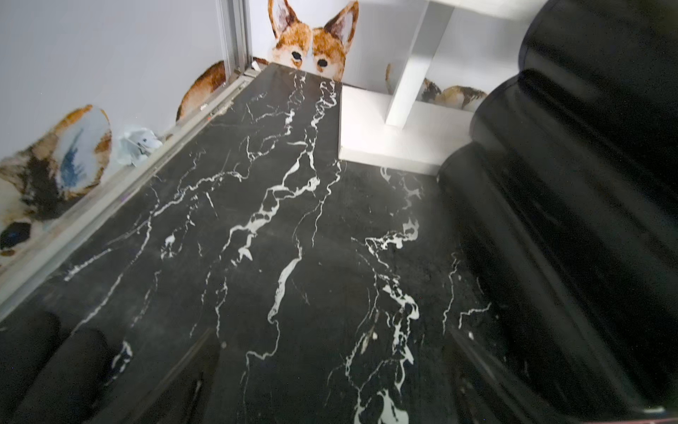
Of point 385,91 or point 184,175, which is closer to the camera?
point 184,175

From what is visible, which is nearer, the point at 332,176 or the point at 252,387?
the point at 252,387

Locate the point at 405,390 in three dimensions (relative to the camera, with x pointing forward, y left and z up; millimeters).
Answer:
(149, -47, -108)

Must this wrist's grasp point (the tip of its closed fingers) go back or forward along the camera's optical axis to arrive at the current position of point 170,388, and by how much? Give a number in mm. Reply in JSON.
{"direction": "back", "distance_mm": 23}

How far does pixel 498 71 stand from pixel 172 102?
495 millimetres

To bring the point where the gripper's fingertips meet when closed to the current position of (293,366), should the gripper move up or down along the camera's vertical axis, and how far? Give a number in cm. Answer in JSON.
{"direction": "down", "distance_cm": 4.2}

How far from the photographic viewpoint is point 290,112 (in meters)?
0.324

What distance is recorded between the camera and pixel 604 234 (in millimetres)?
127

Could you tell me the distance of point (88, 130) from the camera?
228 mm

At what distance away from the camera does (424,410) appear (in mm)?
145

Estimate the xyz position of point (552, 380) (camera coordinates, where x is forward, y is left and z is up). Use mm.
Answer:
(158, -148, -108)

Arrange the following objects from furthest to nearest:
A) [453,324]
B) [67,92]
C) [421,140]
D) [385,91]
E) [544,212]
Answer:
[385,91], [421,140], [67,92], [453,324], [544,212]

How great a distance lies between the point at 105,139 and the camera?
24.7 centimetres

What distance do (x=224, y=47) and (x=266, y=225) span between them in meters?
0.345

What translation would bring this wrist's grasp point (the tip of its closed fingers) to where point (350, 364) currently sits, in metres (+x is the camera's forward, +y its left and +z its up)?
(0.058, -0.012, -0.044)

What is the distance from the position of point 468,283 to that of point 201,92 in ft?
1.408

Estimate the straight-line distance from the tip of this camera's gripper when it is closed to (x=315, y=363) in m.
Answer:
0.069

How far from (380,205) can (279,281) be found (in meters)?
0.124

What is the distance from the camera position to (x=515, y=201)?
0.581ft

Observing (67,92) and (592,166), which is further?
(67,92)

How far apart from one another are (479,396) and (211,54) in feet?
1.553

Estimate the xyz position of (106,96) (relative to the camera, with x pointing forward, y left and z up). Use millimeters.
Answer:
(238, 226, 105)

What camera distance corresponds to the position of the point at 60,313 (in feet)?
0.466

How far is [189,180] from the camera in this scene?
222 mm

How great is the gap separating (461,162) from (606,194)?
106 millimetres

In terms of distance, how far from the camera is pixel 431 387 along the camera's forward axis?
0.153 meters

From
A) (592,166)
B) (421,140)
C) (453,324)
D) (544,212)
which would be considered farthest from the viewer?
(421,140)
